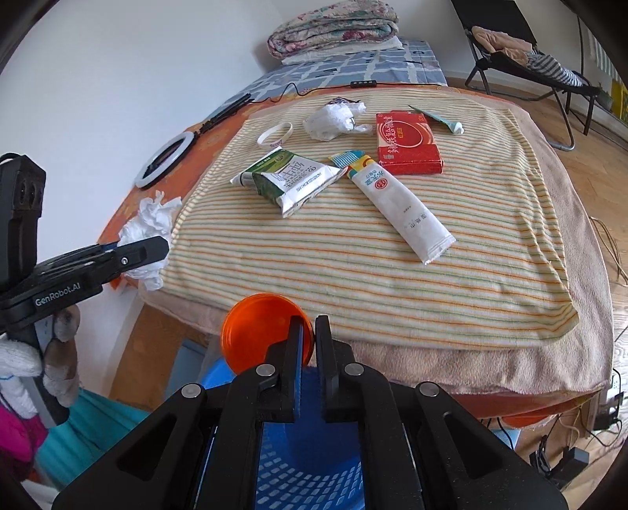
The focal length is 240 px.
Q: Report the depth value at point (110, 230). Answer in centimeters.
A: Around 56 cm
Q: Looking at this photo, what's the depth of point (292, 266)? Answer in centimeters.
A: Around 24 cm
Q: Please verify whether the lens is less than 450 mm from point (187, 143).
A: No
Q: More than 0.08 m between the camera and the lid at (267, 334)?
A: Yes
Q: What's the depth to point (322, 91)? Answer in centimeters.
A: Around 53 cm
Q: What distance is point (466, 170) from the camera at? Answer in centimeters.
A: Around 24 cm
